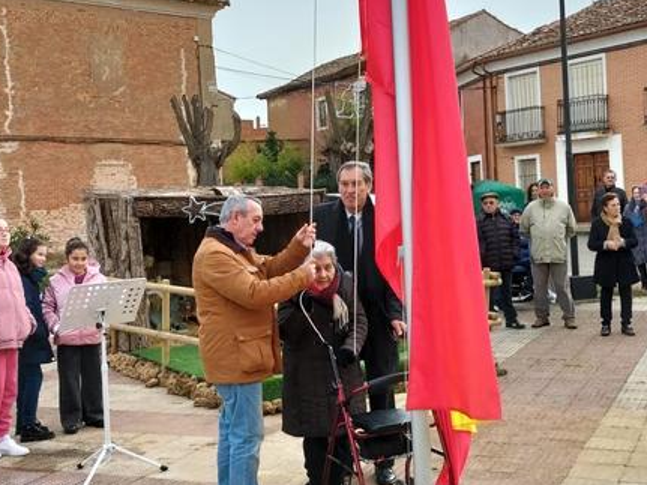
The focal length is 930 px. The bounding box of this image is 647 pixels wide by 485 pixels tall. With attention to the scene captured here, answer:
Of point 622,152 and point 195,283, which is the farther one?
point 622,152

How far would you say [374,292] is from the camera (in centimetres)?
535

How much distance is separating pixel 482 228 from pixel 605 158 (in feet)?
71.8

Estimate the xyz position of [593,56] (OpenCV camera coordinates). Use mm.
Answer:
(9043, -6233, 30270)

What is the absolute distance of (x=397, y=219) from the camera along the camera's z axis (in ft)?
13.0

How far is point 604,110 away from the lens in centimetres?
3022

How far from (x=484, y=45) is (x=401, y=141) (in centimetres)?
3905

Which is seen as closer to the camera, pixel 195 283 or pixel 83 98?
pixel 195 283

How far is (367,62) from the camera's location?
3.89m

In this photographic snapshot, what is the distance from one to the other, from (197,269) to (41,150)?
61.7 feet

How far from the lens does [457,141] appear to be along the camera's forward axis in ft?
12.5

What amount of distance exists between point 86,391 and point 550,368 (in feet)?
13.1

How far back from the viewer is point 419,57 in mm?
3818

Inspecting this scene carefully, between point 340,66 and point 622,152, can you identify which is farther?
point 340,66

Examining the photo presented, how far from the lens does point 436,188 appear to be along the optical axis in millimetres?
3806

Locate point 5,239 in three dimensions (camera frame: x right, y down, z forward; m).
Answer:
(-2.18, -0.02, 6.59)

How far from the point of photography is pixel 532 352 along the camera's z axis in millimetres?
9150

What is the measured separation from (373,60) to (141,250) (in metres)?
7.10

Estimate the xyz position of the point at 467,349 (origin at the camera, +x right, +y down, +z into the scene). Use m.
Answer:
(0.60, 0.45, 3.85)

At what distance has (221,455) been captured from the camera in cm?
485

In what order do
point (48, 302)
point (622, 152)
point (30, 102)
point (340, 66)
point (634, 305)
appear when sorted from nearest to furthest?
point (48, 302) → point (634, 305) → point (30, 102) → point (622, 152) → point (340, 66)

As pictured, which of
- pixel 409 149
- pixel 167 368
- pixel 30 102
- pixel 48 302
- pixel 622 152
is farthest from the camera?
pixel 622 152

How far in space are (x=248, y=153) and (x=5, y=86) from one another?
93.0ft
